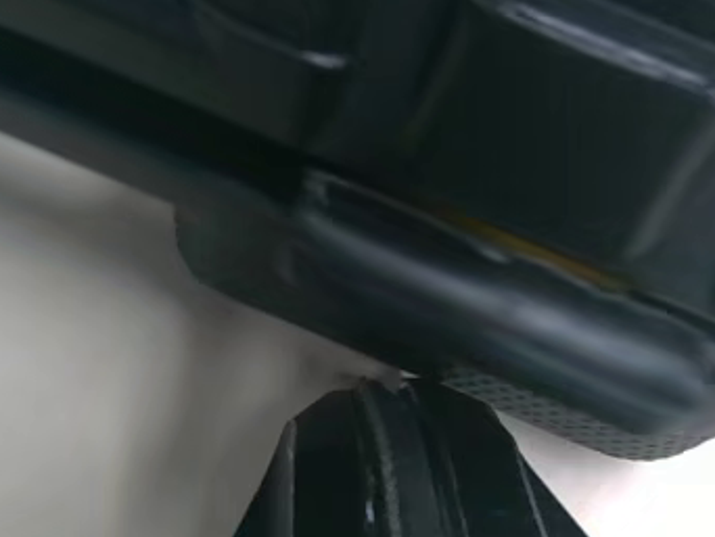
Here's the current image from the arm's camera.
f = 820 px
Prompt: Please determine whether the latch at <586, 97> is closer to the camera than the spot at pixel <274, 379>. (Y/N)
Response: Y

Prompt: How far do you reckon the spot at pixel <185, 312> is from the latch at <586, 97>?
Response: roughly 0.057 m

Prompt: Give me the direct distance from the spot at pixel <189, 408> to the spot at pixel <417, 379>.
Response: About 0.027 m, straight-line.

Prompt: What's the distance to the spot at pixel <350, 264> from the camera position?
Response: I'd estimate 0.064 m.

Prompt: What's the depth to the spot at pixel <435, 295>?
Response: About 0.064 m.

